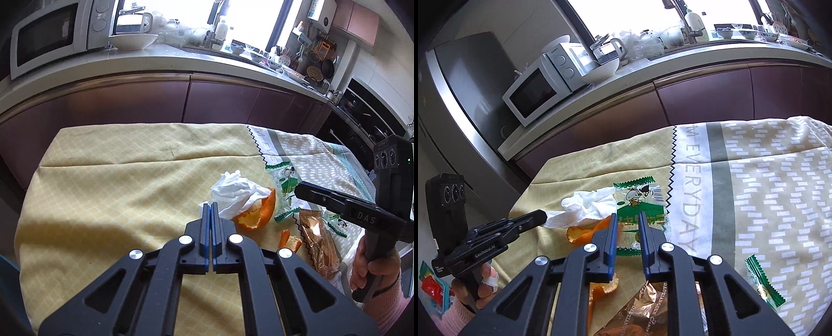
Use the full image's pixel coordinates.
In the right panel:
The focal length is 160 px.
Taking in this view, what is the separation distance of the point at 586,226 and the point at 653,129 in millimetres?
423

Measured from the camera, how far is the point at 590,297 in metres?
0.116

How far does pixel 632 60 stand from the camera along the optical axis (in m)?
0.662

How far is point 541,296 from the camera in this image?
4.7 centimetres

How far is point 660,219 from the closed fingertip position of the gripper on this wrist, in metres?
0.027

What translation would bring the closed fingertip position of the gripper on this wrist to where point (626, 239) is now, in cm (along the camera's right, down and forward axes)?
(-0.1, 1.6, 0.4)

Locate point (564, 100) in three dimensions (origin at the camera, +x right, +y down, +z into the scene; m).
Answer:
(-0.273, -0.347, 0.605)

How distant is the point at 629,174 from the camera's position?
220 millimetres

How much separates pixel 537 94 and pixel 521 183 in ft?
1.507

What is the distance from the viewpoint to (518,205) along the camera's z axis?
0.988 ft

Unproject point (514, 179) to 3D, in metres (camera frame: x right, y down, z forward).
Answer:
(-0.571, 0.000, 0.670)

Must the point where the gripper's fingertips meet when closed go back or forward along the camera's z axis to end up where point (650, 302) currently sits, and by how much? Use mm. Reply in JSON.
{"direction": "back", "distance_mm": 32}

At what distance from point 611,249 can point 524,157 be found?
72.3cm

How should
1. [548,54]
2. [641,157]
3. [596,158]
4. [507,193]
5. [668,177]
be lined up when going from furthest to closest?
[507,193] → [548,54] → [596,158] → [641,157] → [668,177]

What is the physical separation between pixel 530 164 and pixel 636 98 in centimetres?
55.6

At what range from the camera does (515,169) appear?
68.4 cm

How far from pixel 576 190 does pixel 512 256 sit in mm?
192

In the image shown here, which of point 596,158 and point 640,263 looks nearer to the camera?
point 640,263

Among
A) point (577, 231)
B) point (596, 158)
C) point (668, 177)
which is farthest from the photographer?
point (596, 158)

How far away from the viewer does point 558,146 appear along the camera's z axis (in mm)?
571

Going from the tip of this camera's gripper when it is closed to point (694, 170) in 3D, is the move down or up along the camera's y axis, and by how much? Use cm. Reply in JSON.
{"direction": "up", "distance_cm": 4.7}

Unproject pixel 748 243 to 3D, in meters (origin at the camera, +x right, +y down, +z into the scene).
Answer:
(0.104, 0.055, 0.098)

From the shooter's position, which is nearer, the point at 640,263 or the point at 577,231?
the point at 640,263

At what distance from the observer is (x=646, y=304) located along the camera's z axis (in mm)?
97

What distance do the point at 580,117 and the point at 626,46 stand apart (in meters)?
0.557

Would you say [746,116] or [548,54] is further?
[548,54]

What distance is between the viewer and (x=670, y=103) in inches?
16.93
